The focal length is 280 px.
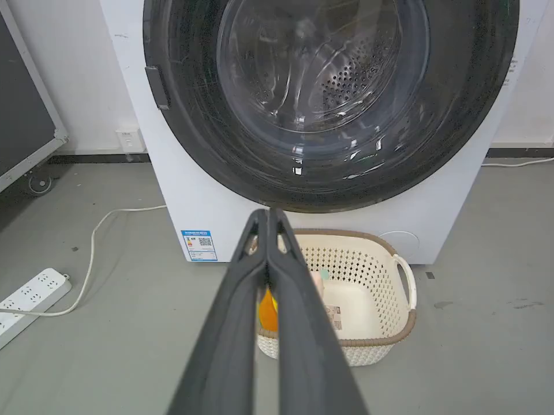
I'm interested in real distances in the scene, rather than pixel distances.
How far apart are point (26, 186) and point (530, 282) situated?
5.253 feet

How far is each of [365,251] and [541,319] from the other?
40.9 centimetres

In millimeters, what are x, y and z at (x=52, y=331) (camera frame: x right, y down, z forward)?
(-515, 285, 634)

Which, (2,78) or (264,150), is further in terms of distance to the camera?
(2,78)

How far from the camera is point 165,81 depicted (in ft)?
1.330

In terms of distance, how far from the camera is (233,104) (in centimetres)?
47.0

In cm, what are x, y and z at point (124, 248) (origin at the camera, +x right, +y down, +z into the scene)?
(-44.5, 11.9, 82.2)

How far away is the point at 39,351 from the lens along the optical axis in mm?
599

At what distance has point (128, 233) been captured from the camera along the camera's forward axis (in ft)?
2.863

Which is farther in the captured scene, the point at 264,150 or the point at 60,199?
the point at 60,199

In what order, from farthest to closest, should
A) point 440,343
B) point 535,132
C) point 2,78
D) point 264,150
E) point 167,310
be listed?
point 535,132
point 2,78
point 167,310
point 440,343
point 264,150

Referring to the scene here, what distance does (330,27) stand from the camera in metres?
0.409

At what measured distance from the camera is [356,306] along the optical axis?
0.635 meters

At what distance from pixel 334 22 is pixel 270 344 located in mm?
518

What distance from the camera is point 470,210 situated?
0.869 metres

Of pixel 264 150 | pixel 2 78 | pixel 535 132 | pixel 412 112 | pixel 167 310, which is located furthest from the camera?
pixel 535 132

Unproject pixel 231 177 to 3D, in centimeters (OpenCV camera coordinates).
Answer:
(-8.1, -5.3, 50.0)

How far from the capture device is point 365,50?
0.427m

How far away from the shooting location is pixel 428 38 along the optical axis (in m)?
0.393

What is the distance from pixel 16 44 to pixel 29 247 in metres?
0.667

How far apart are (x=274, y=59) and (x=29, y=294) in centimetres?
79.7

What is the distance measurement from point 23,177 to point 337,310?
1178mm

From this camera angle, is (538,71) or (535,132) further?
(535,132)
